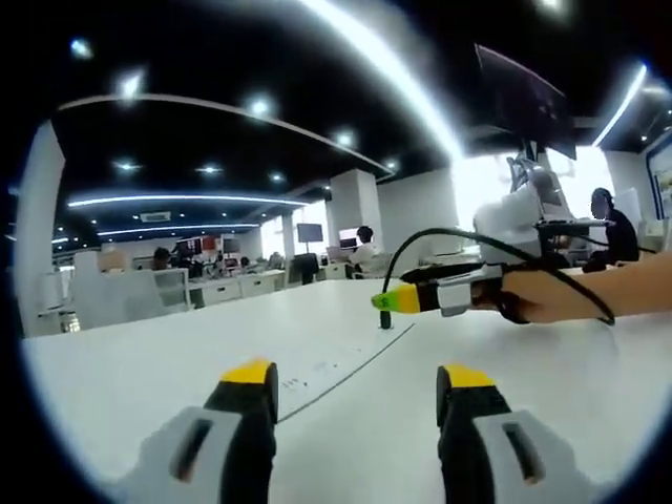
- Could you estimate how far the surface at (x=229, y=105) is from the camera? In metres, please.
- 1.7 m
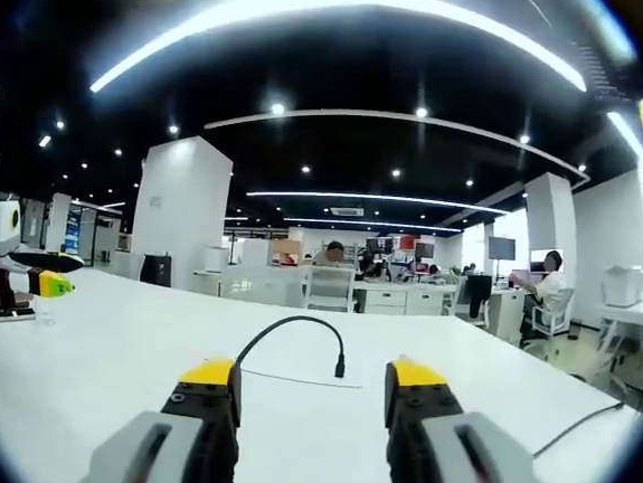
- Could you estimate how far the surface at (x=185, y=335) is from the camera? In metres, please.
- 0.5 m
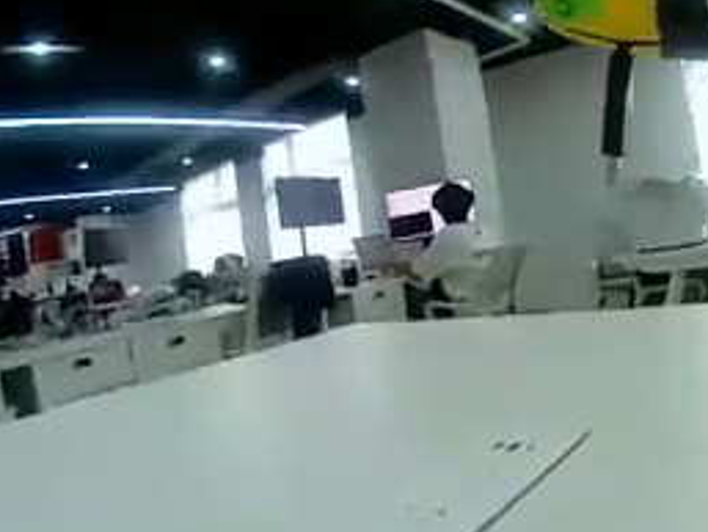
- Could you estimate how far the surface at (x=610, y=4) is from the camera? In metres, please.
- 0.2 m
